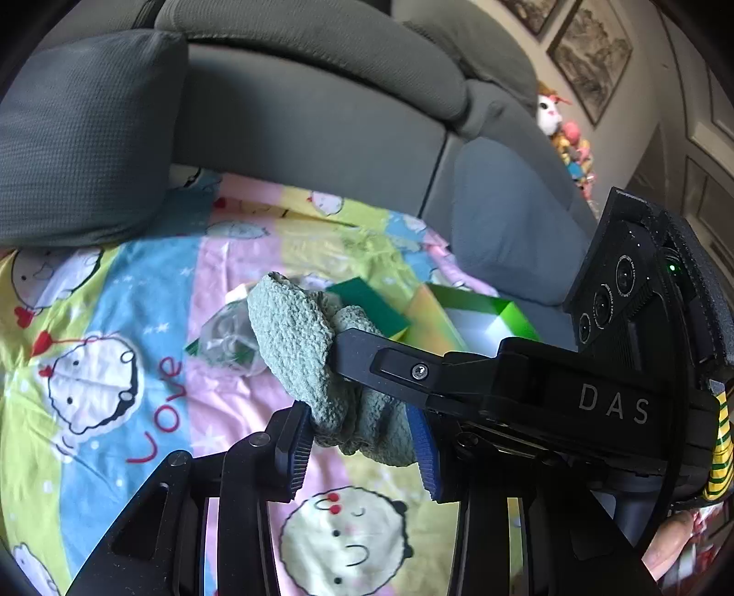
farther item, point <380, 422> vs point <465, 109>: point <465, 109>
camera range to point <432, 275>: 53.3 cm
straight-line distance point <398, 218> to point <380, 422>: 58.8 cm
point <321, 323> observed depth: 10.6 cm
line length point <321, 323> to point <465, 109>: 72.1 cm
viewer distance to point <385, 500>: 18.9 cm
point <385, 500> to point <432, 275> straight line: 42.6 cm
